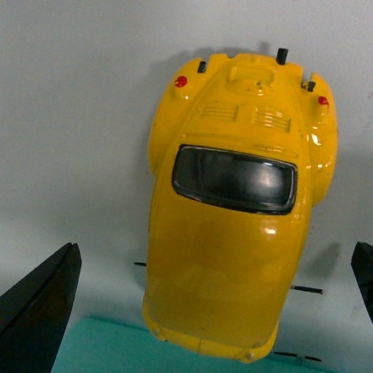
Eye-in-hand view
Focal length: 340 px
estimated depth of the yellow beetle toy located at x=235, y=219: 7.5cm.
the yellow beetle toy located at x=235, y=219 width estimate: 3.7cm.
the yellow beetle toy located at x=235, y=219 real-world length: 8.8cm.
